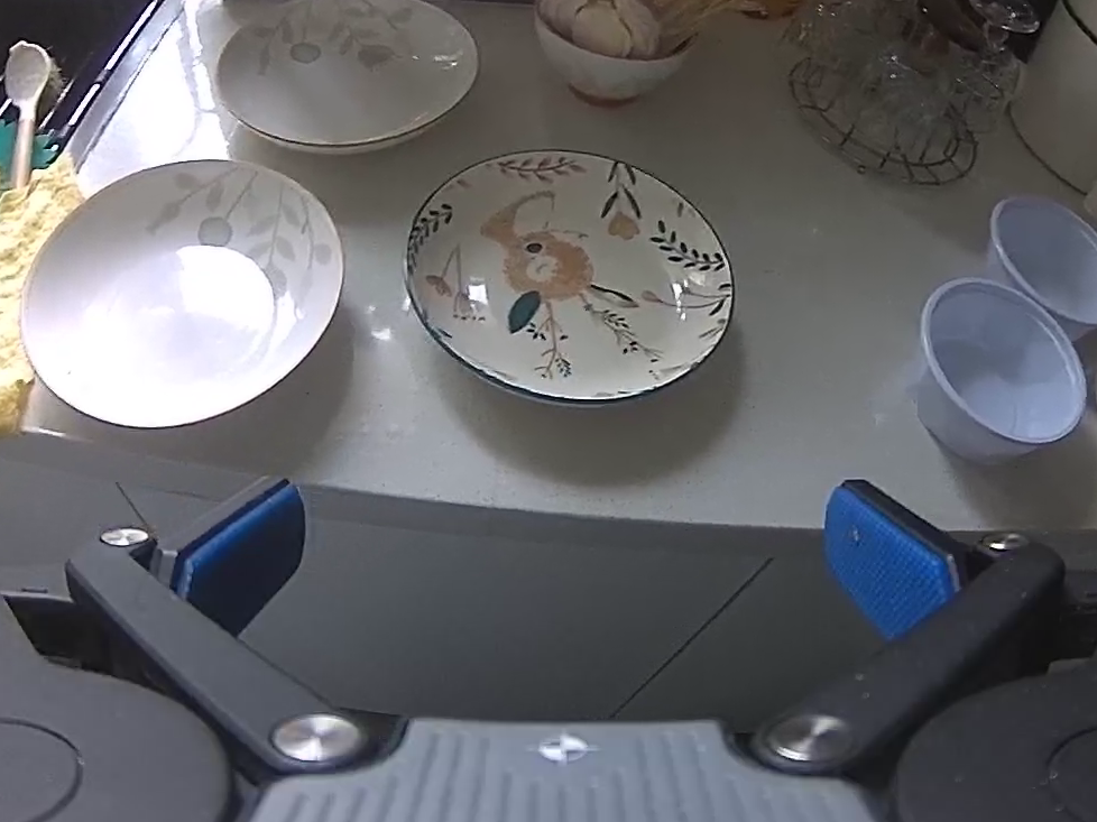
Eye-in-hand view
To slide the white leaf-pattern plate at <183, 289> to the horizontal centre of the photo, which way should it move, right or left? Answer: right
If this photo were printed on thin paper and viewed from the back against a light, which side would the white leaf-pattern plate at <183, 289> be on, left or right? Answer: right
